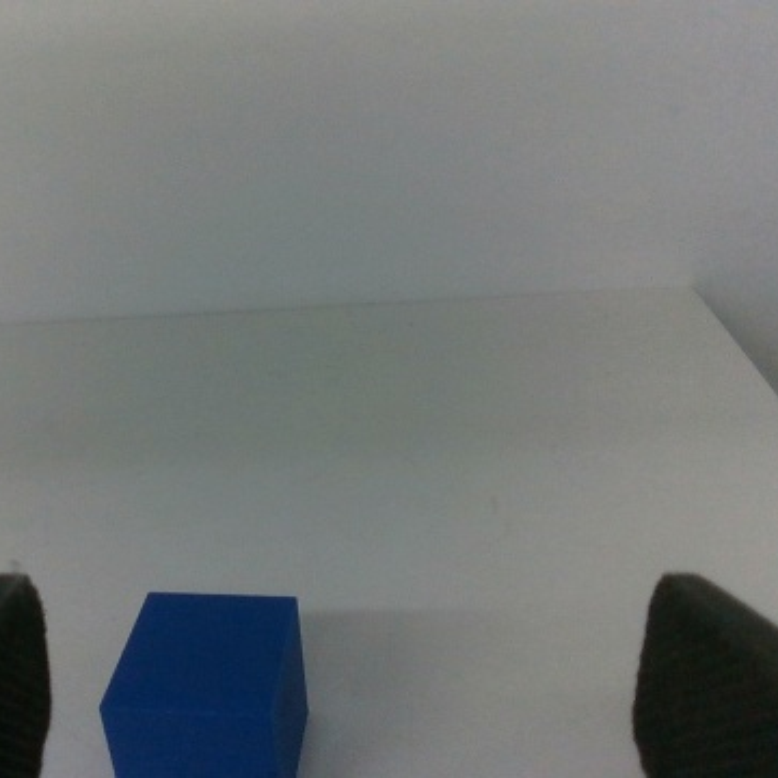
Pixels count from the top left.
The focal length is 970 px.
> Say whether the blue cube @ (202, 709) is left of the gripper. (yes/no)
Yes.
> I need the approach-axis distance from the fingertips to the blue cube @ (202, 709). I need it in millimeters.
126 mm in the pointing direction.
